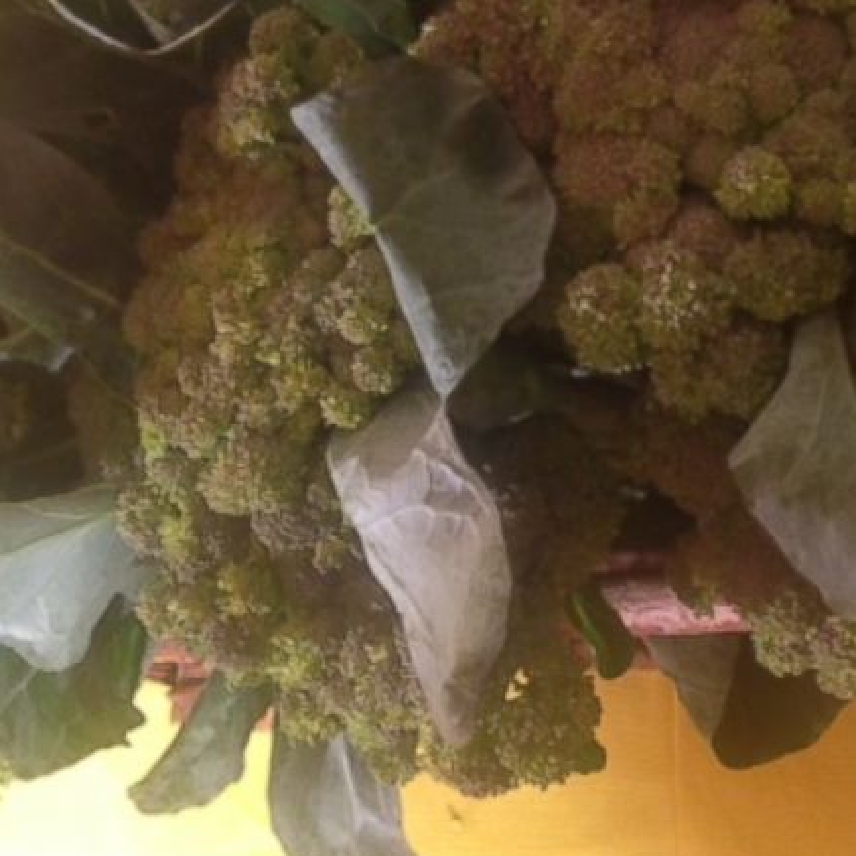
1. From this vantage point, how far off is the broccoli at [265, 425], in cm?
55.4 centimeters
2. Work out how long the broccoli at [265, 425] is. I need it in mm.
176 millimeters
